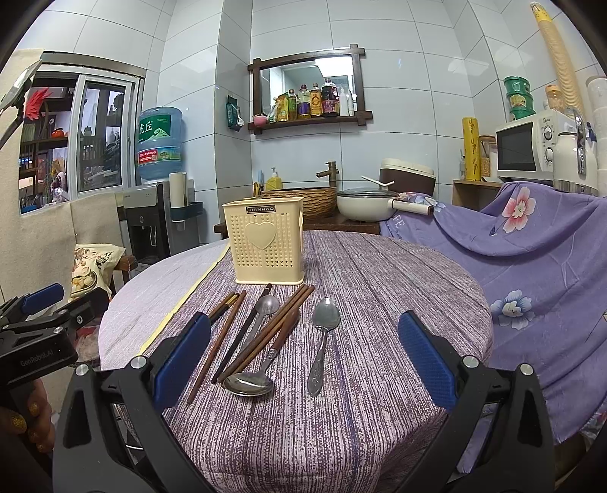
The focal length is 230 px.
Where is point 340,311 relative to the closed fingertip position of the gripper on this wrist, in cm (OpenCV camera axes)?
(5.3, 6.1, 20.1)

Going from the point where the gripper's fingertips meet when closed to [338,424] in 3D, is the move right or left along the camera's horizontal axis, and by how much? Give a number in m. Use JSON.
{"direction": "right", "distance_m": 0.028}

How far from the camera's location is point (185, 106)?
41.23 inches

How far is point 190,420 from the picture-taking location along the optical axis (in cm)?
14.6

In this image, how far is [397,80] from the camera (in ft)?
3.539

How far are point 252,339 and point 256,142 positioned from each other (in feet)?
4.657

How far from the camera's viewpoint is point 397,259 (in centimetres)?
51.9

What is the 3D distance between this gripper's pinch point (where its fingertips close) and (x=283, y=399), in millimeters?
119

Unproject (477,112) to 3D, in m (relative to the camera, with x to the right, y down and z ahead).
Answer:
(1.058, -0.800, 0.943)

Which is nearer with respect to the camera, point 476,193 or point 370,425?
point 370,425

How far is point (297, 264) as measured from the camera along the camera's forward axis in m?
0.422

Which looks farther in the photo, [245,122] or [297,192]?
[245,122]

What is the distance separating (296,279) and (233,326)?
161mm

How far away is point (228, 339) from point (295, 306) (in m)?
0.114

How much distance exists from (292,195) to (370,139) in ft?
2.111

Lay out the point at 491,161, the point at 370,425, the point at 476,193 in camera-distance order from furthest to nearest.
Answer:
the point at 476,193 → the point at 491,161 → the point at 370,425

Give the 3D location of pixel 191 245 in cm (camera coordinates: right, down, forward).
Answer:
(-61.6, 0.7, 117.9)

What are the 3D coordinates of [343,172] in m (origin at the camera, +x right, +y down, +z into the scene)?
(0.242, -0.432, 1.334)

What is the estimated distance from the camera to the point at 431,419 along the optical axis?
0.137 metres

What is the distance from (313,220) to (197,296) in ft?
2.425

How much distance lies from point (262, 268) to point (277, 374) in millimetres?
237

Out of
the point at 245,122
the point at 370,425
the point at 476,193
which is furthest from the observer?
the point at 245,122

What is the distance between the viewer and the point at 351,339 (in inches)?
10.41

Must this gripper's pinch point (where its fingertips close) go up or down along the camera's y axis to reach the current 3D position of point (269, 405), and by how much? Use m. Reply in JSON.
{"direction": "down", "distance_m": 0.109}

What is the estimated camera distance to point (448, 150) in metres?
1.122

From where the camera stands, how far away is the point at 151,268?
1.738ft
